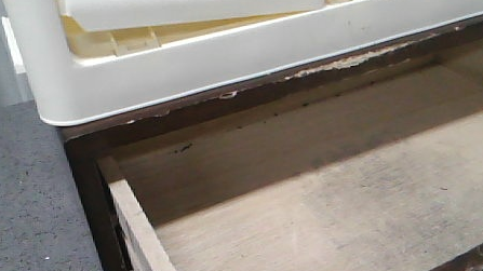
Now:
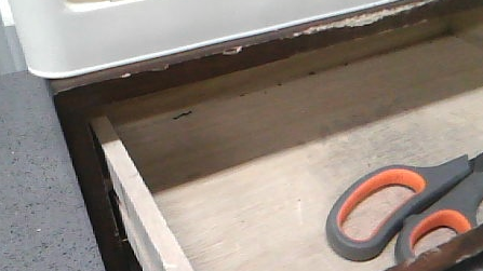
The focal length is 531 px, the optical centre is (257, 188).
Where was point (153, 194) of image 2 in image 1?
[157, 228]
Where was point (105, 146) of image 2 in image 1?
[111, 185]
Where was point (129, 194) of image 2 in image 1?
[134, 231]
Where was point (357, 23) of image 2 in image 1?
[344, 65]
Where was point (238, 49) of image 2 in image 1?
[233, 93]
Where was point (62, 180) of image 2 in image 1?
[68, 209]
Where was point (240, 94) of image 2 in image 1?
[238, 127]
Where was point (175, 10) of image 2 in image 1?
[175, 60]
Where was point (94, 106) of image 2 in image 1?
[101, 150]
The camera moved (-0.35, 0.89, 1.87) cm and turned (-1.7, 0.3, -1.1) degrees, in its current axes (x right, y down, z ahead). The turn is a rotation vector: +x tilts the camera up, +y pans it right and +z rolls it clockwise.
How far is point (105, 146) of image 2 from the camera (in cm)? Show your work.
Match in image 1: (111, 185)
Lens distortion: small
With the camera's turn undone = (111, 185) rotated by (1.7, -0.3, 1.1) degrees = (108, 166)
Disparity in y = 166 − 146 = 20 px
Pixels from centre = 166 − 188 = -22 px
Depth = (focal length × move down − pixels from centre × move ahead) / disparity = (531 × 0.89 − (-22) × 1.87) / 20 = (472.59 − (-41.14)) / 20 = 513.73 / 20 = 25.7 cm
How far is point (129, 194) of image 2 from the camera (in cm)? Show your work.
Match in image 1: (134, 231)
Lens distortion: small
With the camera's turn undone = (134, 231) rotated by (1.7, -0.3, 1.1) degrees = (131, 213)
Disparity in y = 213 − 194 = 19 px
Pixels from centre = 213 − 188 = 25 px
Depth = (focal length × move down − pixels from centre × move ahead) / disparity = (531 × 0.89 − 25 × 1.87) / 19 = (472.59 − 46.75) / 19 = 425.84 / 19 = 22.4 cm
